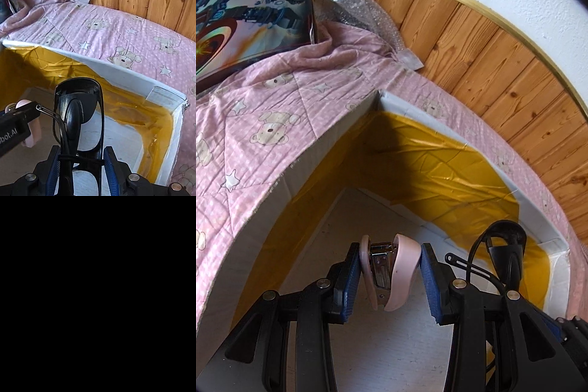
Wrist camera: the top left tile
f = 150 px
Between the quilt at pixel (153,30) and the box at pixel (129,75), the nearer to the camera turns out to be the box.
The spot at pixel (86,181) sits 17.9cm from the camera.
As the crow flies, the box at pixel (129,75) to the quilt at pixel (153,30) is 28.8cm.
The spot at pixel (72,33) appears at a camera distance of 31.8cm.
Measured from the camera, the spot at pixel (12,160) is 18.7cm away.
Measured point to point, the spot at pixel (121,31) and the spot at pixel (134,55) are 8.2cm apart.
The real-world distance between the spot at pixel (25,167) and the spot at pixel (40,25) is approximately 35.0cm.
